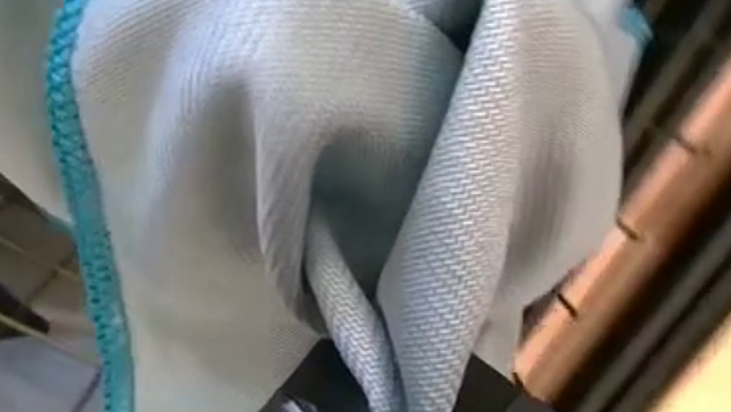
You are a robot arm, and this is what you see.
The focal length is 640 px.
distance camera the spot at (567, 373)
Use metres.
Roughly 0.239 metres.
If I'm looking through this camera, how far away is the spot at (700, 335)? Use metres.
It's 0.232 metres away.
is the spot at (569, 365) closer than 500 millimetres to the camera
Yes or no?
yes
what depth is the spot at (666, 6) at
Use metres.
Roughly 0.227 metres.
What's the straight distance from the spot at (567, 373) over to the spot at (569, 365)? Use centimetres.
Best guess: 0.3 centimetres.
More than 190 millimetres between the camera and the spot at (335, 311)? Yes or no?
no
